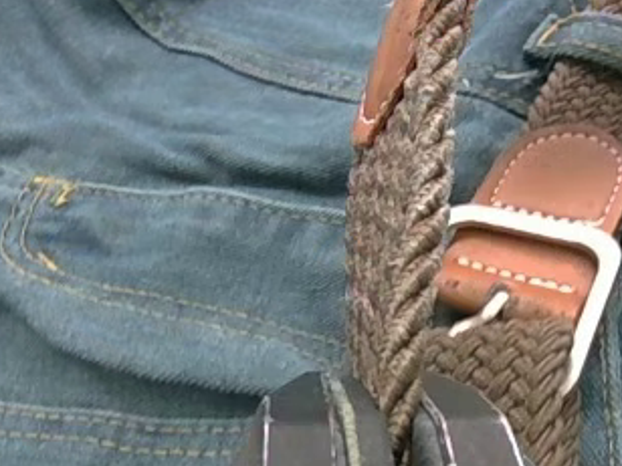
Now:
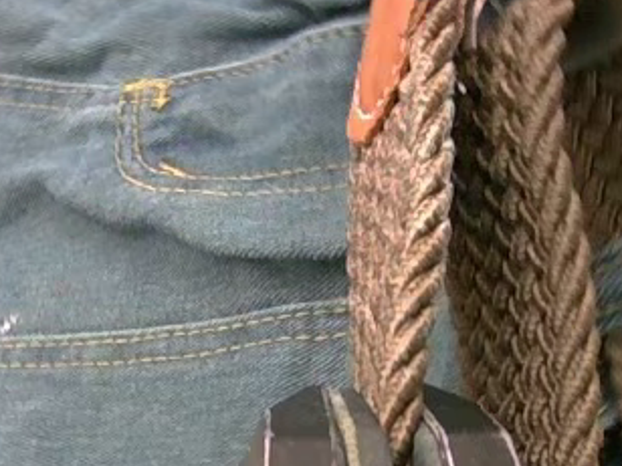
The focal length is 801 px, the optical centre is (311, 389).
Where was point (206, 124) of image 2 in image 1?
[91, 231]
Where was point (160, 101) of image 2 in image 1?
[59, 200]
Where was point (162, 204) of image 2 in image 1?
[24, 288]
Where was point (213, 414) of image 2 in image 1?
out of view
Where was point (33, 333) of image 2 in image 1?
out of view
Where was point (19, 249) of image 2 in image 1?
out of view
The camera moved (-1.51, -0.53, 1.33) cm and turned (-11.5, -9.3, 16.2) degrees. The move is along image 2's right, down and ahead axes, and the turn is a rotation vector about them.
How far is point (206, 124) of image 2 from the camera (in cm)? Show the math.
Same point in image 1: (91, 231)
Lens distortion: small
With the camera's turn undone = (91, 231) rotated by (11.5, 9.3, -16.2) degrees = (158, 118)
Disparity in x = 158 - 206 = -48 px
Pixels from centre = 158 - 311 = -153 px
Depth = (focal length × move right - pixels from centre × move ahead) / disparity = (801 × (-1.51) - (-153) × 1.33) / (-48) = (-1209.51 - (-203.49)) / (-48) = -1006.02 / (-48) = 21.0 cm
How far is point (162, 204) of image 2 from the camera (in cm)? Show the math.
Same point in image 1: (24, 288)
Lens distortion: small
With the camera's turn undone = (24, 288) rotated by (11.5, 9.3, -16.2) degrees = (116, 196)
Disparity in x = 116 - 162 = -46 px
Pixels from centre = 116 - 311 = -195 px
Depth = (focal length × move right - pixels from centre × move ahead) / disparity = (801 × (-1.51) - (-195) × 1.33) / (-46) = (-1209.51 - (-259.35)) / (-46) = -950.16 / (-46) = 20.7 cm
